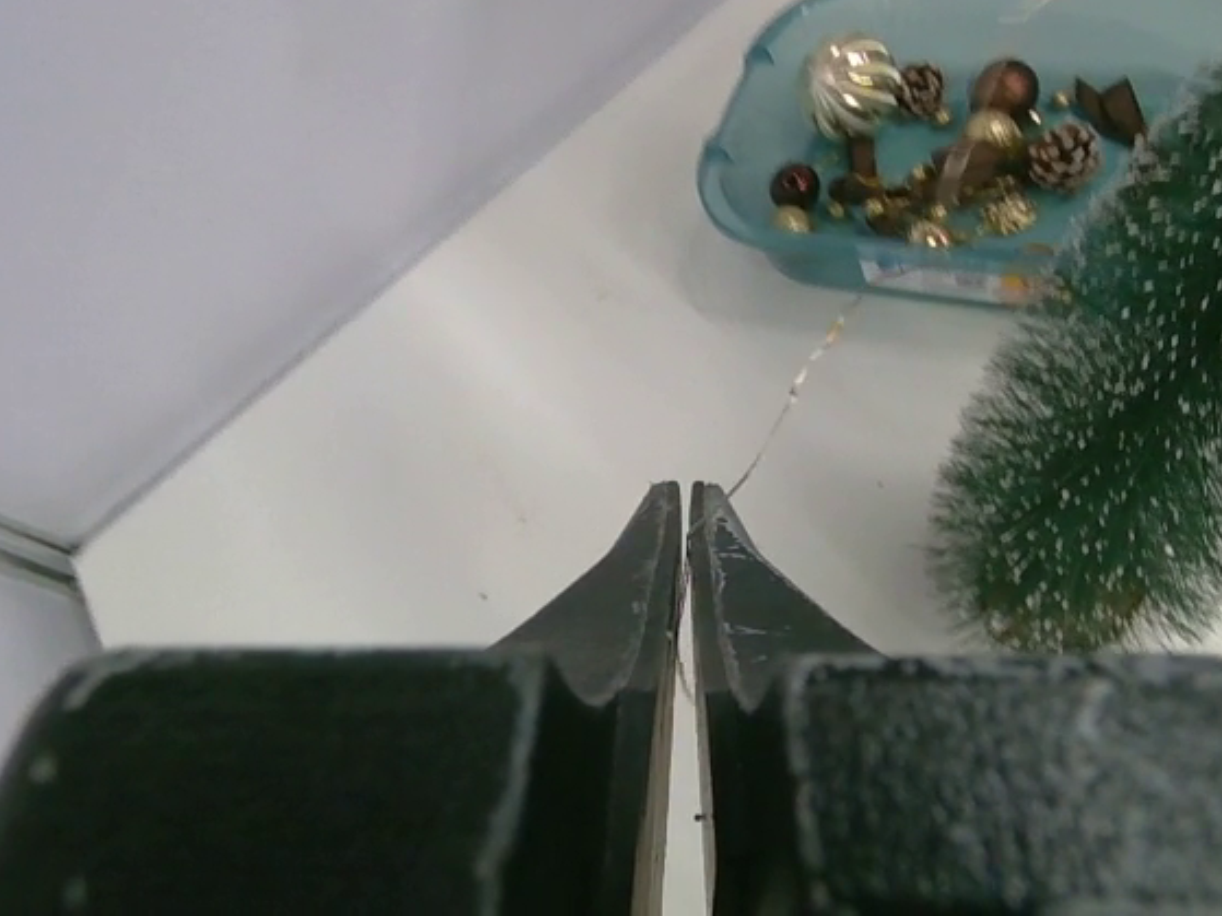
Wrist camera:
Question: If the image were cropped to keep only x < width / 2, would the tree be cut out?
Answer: yes

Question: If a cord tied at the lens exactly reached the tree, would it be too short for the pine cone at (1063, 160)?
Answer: yes

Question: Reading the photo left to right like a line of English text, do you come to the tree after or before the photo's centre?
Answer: after

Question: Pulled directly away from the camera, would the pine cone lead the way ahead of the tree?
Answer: yes

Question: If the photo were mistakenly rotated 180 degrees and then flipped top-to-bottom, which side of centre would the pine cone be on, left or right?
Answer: left

